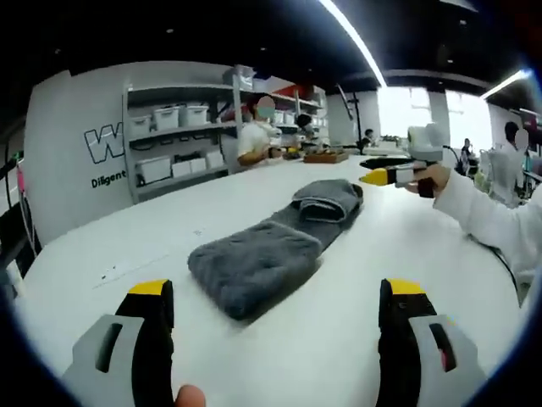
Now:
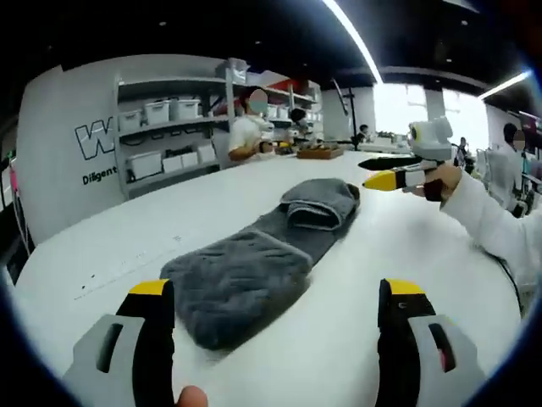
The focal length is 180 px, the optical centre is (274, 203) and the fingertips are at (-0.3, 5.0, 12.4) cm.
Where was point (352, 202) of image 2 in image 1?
[356, 199]
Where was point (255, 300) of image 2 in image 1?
[276, 275]
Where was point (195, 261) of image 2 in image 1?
[221, 247]
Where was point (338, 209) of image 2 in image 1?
[343, 204]
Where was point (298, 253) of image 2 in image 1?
[310, 239]
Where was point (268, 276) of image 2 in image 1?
[286, 256]
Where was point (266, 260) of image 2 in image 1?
[283, 244]
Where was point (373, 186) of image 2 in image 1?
[368, 181]
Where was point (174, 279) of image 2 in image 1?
[202, 263]
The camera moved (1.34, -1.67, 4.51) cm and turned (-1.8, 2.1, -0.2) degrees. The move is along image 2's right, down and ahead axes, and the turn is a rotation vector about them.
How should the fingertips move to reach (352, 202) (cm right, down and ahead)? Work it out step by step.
In image 1: (356, 199)
Lens distortion: small
Without the rotation = (356, 199) rotated by (1.8, -2.1, 0.2) degrees = (348, 194)
Shift in y = 194 - 202 = -8 px, too small to triangulate
Depth ≈ 31.8 cm
Right of the camera ≈ 14.8 cm
Down from the camera ≈ -0.3 cm
From the fingertips = (right, down, depth) - fingertips = (14.8, -0.3, 31.8) - (-0.3, 5.0, 12.4) = (15.1, -5.3, 19.4) cm
Would the fingertips close on that exact spot? no
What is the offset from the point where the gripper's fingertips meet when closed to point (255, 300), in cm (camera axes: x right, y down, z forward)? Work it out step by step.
In image 1: (276, 275)
Lens distortion: too large to triangulate
Depth ≈ 14.7 cm
Right of the camera ≈ -1.8 cm
Down from the camera ≈ 8.8 cm
From the fingertips = (right, down, depth) - fingertips = (-1.8, 8.8, 14.7) - (-0.3, 5.0, 12.4) = (-1.5, 3.8, 2.3) cm
Would the fingertips close on that exact spot? no
